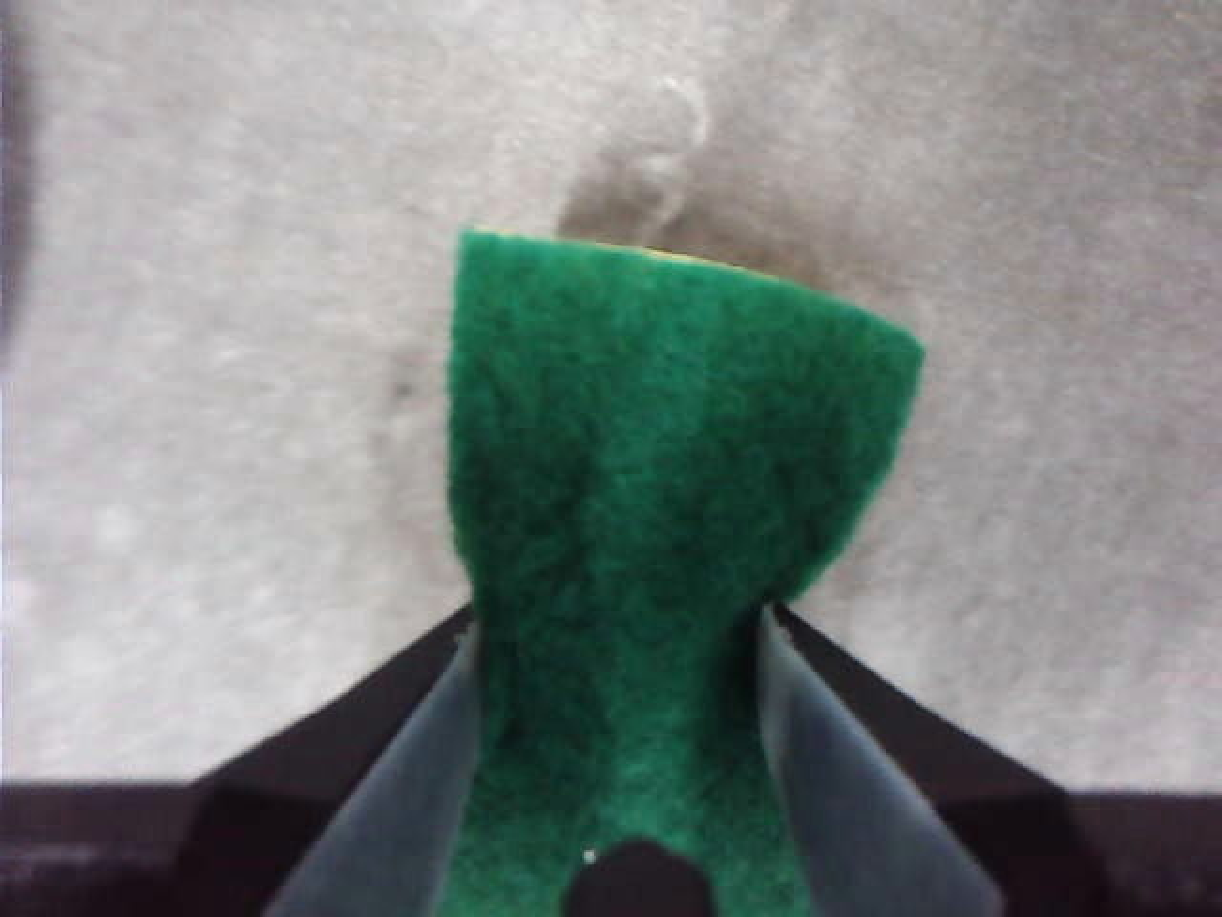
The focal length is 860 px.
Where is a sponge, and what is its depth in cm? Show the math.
Location: (676, 425)
Endpoints: (642, 837), (694, 261)
Size in pixels = sqrt((694 - 642)^2 + (837 - 261)^2) = 578 px
Actual size: about 8.3 cm
Depth = focal length * actual size / size in pixels = 860 * 8.3 / 578 = 12.3 cm
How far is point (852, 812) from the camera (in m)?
0.094
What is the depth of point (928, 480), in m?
0.144
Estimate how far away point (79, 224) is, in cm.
14.8
